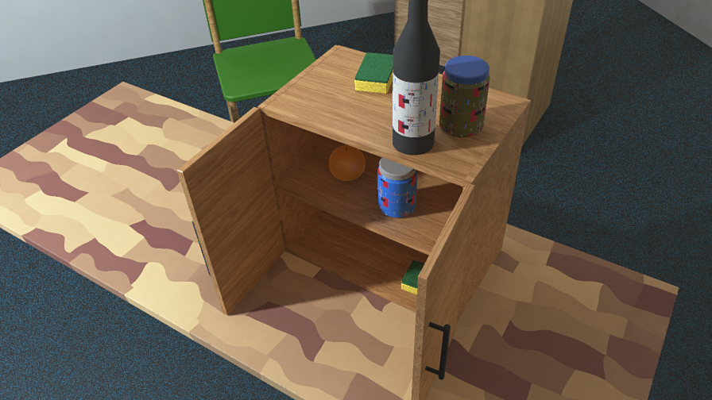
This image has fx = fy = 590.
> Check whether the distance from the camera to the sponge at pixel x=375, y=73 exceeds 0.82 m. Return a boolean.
true
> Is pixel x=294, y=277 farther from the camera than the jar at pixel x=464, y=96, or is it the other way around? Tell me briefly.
pixel x=294, y=277
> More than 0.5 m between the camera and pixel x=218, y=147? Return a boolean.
true
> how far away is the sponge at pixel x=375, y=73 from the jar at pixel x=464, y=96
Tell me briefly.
Looks like 0.25 m.
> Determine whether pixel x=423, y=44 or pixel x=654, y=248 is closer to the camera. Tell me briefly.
Pixel x=423, y=44, I think.
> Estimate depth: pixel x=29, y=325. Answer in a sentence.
I'd estimate 2.22 m.
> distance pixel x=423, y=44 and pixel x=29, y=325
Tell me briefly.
roughly 1.99 m
